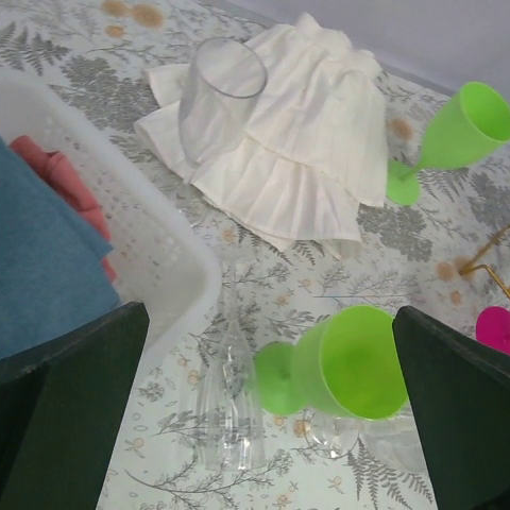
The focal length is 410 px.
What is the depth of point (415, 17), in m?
0.640
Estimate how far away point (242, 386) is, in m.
0.423
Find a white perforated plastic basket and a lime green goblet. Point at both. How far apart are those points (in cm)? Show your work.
White perforated plastic basket: pixel (168, 270), depth ≈ 36.7 cm
Lime green goblet: pixel (477, 133), depth ≈ 45.0 cm
Offset across the image ≈ 35.0 cm
Depth offset = 45.0 − 36.7 = 8.3 cm
Distance = √(offset across the image² + depth offset²) = √(35.0² + 8.3²) = 36.0 cm
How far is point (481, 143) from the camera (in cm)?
46.1
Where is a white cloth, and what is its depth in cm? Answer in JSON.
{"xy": [309, 159], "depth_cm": 49.5}
